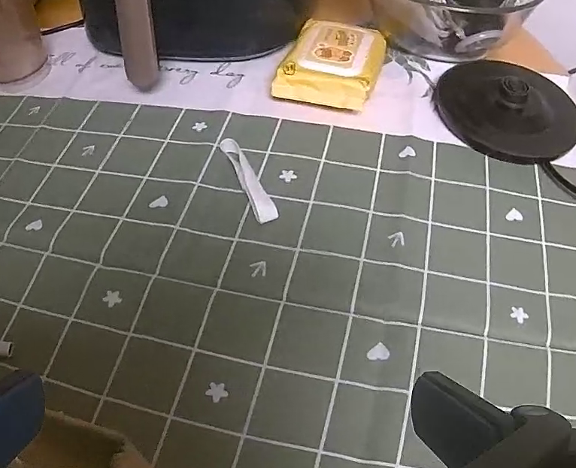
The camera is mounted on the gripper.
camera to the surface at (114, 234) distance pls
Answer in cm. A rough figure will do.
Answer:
I'd say 44 cm.
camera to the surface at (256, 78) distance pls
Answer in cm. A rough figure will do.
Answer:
I'd say 58 cm.
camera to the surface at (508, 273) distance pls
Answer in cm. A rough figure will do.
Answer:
I'd say 41 cm.
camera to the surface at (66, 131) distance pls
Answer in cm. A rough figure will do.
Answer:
I'd say 53 cm.
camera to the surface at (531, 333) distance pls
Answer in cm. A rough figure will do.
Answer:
I'd say 38 cm.
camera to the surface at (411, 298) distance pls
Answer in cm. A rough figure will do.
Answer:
I'd say 40 cm.
